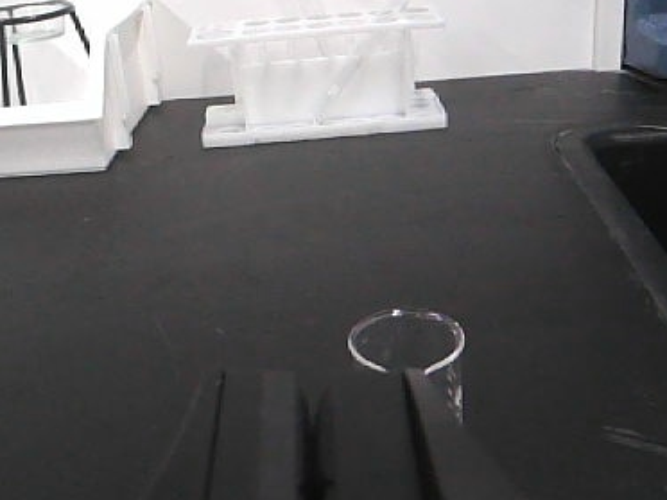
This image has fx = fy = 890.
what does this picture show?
a robot gripper over a black lab bench with a clear glass container in front, a white test tube rack and a white tray at the back, and part of a sink on the right.
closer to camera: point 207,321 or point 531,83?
point 207,321
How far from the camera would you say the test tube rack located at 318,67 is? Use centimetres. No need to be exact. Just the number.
77
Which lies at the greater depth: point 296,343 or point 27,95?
point 27,95
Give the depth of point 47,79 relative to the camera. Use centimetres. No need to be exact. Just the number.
77
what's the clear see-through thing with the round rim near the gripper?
a glass beaker
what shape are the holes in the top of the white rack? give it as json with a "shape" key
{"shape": "round"}
